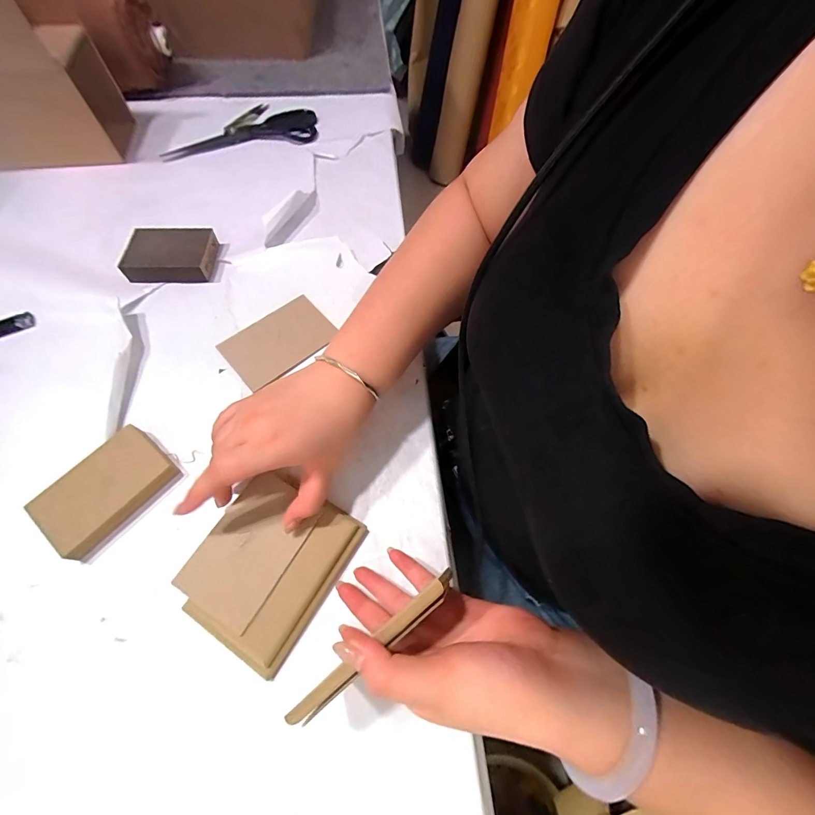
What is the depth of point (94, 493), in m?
0.341
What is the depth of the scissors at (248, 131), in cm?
60.7
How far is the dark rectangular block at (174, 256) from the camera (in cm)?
47.3
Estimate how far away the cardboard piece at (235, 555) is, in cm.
32.3
